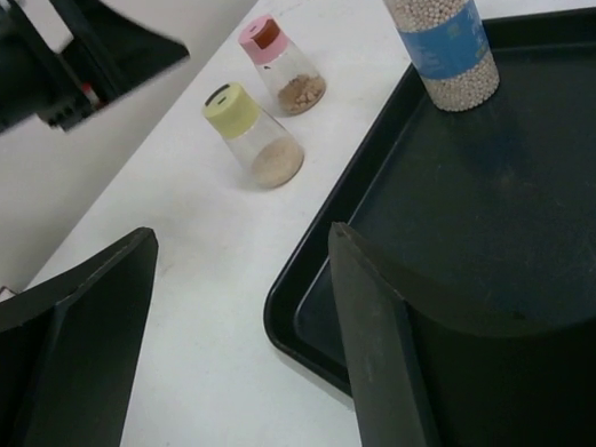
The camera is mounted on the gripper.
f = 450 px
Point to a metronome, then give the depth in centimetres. This image doesn't seem to have a metronome in it.
